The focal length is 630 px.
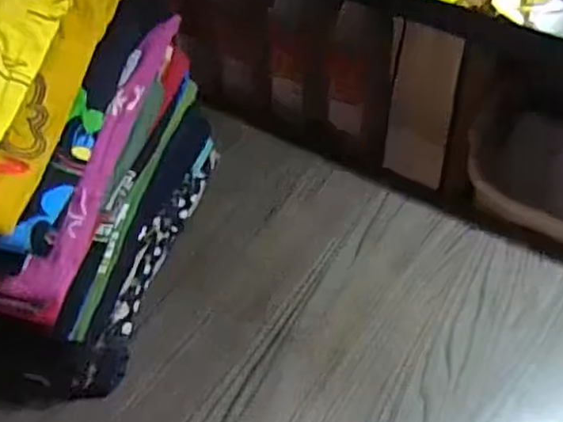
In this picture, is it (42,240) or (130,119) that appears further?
(130,119)

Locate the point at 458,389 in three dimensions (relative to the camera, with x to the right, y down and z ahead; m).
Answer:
(0.188, 0.188, 0.668)

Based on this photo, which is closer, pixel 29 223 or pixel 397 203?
pixel 29 223

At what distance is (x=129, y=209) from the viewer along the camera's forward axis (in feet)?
2.124

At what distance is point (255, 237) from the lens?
81.2 centimetres

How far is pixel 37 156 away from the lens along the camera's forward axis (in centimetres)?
50.0

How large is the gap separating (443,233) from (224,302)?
0.931 feet

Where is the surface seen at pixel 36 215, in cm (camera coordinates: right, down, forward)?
(-17.7, 0.2, 48.2)

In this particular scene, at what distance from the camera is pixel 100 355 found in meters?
0.670

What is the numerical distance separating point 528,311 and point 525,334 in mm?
30

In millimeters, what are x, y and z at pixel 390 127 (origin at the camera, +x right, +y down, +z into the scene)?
(175, -134, 988)

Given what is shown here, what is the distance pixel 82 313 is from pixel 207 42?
2.593ft

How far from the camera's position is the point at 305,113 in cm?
121.8

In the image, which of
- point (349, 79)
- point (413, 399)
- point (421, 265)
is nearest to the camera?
point (413, 399)

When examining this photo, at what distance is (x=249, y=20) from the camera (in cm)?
123.7

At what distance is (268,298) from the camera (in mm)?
750

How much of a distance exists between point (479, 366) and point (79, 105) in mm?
483

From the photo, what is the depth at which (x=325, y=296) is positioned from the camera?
0.749 metres

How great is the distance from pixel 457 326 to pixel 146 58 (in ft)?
1.449

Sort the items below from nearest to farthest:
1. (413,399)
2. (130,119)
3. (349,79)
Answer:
(130,119)
(413,399)
(349,79)

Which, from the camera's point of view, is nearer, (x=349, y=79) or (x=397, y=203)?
(x=397, y=203)

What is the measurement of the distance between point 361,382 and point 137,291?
0.865 feet

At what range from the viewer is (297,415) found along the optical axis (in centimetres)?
66.6
